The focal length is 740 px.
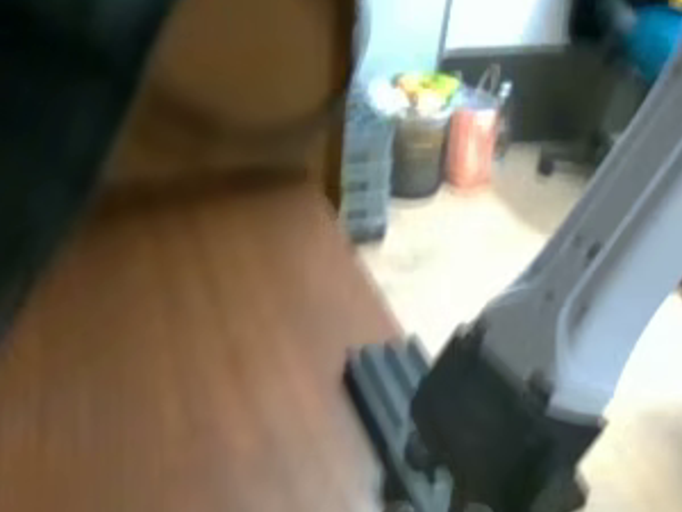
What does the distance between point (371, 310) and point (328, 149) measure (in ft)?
0.920

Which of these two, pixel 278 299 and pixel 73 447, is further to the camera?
pixel 278 299

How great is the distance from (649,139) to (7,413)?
47.1 centimetres

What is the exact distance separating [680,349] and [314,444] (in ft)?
5.622

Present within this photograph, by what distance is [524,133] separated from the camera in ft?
9.408

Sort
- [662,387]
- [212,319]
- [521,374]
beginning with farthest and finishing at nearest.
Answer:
1. [662,387]
2. [212,319]
3. [521,374]

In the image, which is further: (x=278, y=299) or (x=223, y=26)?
(x=223, y=26)

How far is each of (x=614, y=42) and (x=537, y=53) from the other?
1.535 ft

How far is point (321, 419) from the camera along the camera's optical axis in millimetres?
554

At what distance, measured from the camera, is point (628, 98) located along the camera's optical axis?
2.526m

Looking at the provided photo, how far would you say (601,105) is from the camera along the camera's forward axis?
2.869 metres

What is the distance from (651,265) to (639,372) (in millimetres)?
1707

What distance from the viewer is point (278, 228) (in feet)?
2.541

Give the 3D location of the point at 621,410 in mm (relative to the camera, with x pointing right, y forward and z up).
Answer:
(696, 1742, -384)

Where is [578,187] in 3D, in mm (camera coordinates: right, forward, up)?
(907, 2732, 261)

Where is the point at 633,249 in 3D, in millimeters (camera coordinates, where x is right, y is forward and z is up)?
(129, 313, 3)

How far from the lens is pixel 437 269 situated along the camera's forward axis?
224.0 cm

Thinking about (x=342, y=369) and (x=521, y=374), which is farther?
(x=342, y=369)

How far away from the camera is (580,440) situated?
0.339m

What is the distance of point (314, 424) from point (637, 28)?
197.1 cm

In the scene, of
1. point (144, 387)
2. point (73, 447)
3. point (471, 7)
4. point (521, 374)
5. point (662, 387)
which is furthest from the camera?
point (471, 7)

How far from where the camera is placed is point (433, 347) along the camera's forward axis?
1.928 m

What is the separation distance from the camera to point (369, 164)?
7.405 feet
